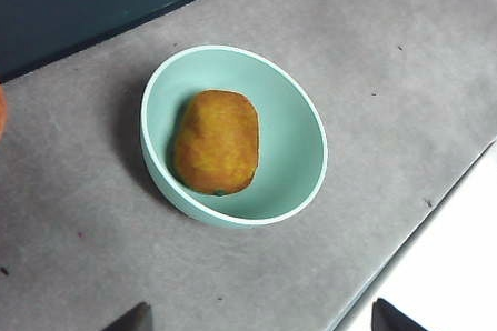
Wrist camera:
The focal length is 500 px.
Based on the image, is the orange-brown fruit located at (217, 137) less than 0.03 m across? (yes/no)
no
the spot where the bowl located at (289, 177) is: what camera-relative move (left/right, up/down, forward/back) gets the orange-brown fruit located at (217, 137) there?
right by 0.046 m, then down by 0.023 m, then forward by 0.035 m
